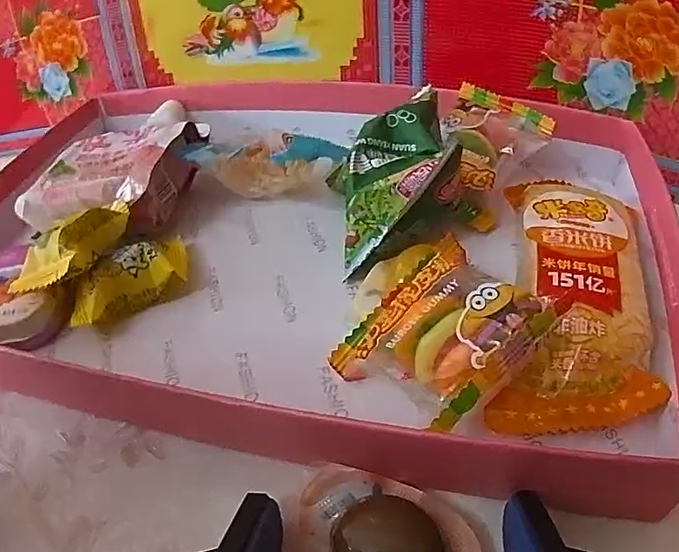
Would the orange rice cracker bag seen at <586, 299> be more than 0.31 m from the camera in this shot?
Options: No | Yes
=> No
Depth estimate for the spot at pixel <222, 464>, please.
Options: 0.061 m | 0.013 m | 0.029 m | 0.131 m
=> 0.131 m
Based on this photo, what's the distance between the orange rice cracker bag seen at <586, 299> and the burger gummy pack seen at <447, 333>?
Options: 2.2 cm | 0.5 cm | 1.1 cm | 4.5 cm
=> 4.5 cm
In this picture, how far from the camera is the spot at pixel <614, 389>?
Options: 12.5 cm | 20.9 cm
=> 12.5 cm
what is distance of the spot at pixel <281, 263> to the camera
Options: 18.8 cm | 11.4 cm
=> 18.8 cm
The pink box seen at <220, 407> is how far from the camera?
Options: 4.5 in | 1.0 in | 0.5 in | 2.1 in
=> 4.5 in
